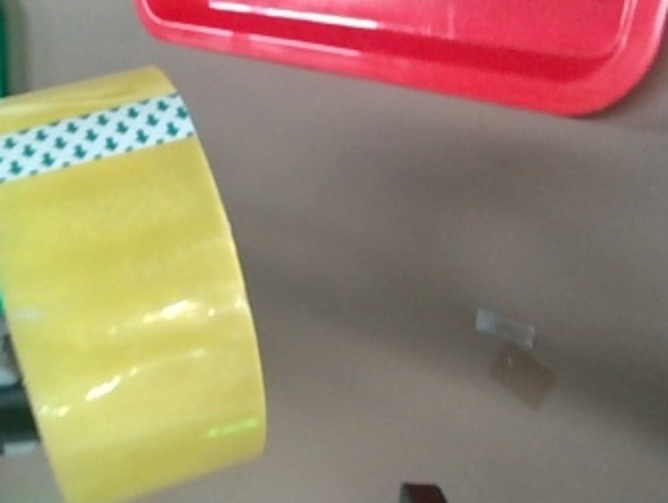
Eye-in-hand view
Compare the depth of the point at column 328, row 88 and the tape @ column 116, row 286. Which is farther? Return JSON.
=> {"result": "point at column 328, row 88"}
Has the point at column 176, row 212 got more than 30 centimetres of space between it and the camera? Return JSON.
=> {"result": false}
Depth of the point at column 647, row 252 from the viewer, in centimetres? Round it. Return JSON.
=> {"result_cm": 36}
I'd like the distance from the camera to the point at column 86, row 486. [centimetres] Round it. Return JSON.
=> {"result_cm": 18}
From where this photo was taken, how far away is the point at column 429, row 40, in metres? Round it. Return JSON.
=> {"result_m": 0.40}
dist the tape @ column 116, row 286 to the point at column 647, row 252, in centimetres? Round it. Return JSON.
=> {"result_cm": 27}
